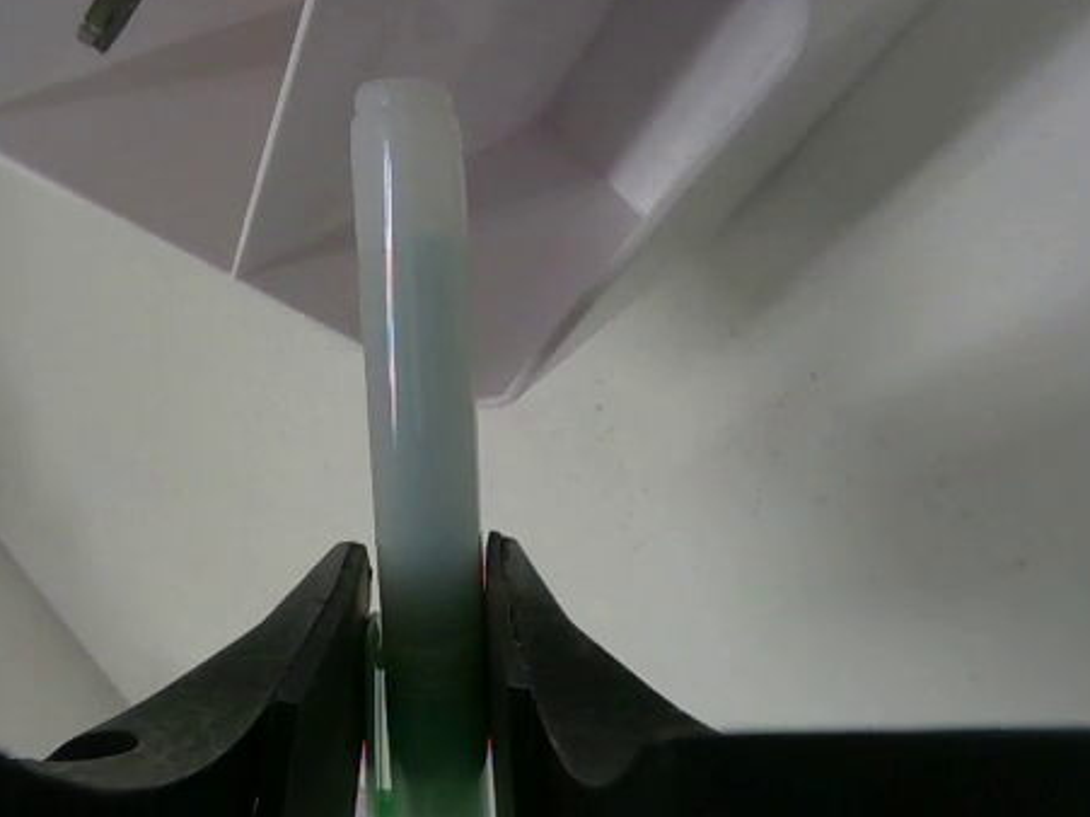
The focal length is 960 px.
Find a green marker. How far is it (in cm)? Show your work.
Location: (407, 165)
Endpoints: (376, 507), (477, 502)
Span in the image = sqrt((477 - 376)^2 + (507 - 502)^2) = 101 px
Real span ≈ 1.3 cm
Distance = focal length * real span / span in the image = 960 * 1.3 / 101 = 12.4 cm
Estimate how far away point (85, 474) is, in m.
0.599
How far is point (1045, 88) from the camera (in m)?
0.149
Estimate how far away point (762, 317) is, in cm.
20.7
